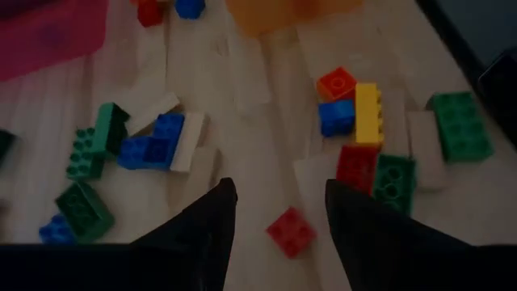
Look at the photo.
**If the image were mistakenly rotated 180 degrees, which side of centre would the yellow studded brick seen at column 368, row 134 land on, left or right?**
Left.

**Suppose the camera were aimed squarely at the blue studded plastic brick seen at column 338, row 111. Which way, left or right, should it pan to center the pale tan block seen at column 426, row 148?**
Right.

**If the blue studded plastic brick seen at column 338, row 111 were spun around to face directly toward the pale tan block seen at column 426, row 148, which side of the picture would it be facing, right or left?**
Right.

